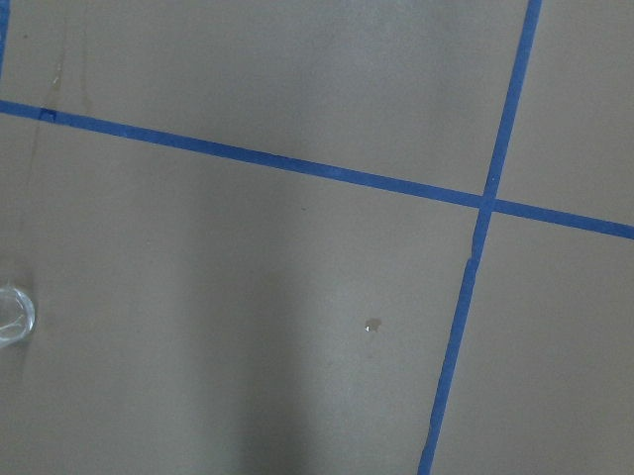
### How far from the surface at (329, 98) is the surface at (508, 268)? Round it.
0.19m

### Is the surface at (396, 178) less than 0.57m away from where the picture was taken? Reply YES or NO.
YES

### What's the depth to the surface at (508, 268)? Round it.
0.36m

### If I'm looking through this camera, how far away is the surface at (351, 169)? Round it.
0.36m

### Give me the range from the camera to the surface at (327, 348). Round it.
0.37m

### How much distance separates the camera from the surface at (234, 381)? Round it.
0.38m

